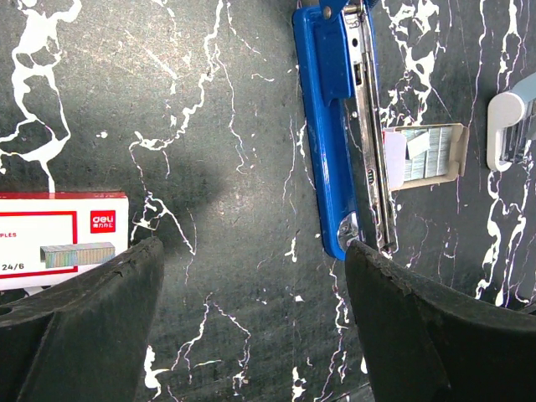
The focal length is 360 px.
How much does the wrist need to advance for the fingertips to be even with the stapler at (332, 28)?
A. 0.095 meters
B. 0.061 meters
A
From the wrist camera, does the box at (12, 240) show up left or right of the gripper?
A. left
B. right
A
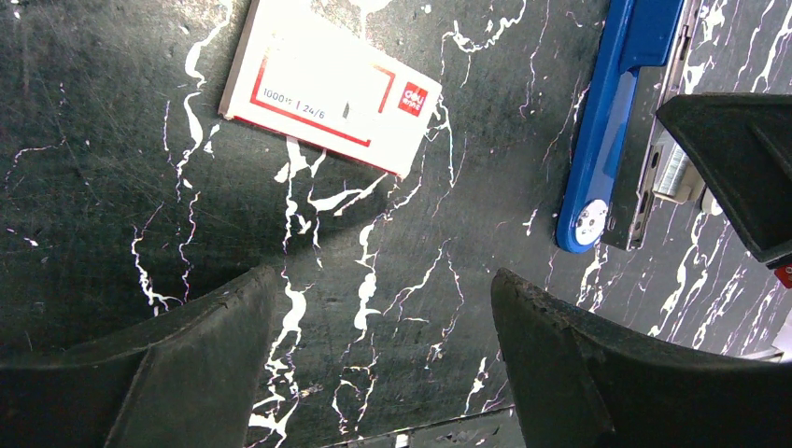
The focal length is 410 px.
How much does the wrist need to advance for the fingertips to be even with the blue stapler?
A. 0.061 meters
B. 0.116 meters
B
From the wrist camera, does the blue stapler show up left or right of the gripper?
A. right
B. left
A
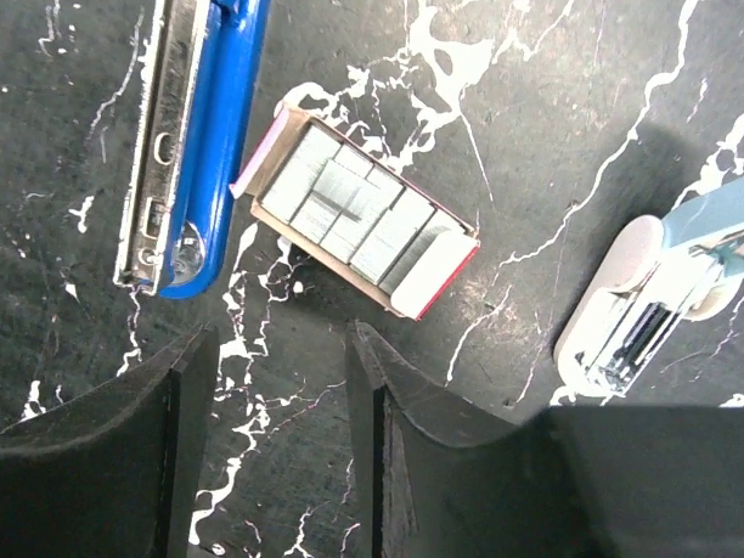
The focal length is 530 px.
How much does the wrist need to advance for the fingertips to be even with the stapler at (209, 5)?
A. 0.074 meters
B. 0.121 meters
C. 0.045 meters
A
From the wrist camera, does the stapler at (209, 5) show up left or right of the gripper?
A. right
B. left
B
